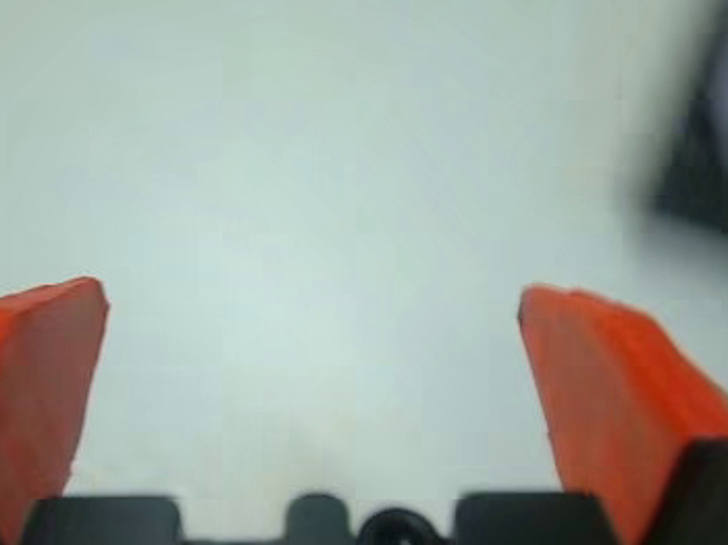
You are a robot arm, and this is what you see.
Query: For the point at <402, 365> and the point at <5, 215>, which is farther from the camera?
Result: the point at <5, 215>
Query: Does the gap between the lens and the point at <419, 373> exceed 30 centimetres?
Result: nope
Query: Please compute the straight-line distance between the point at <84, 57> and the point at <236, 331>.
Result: 14.1 centimetres
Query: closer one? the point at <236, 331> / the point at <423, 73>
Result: the point at <236, 331>
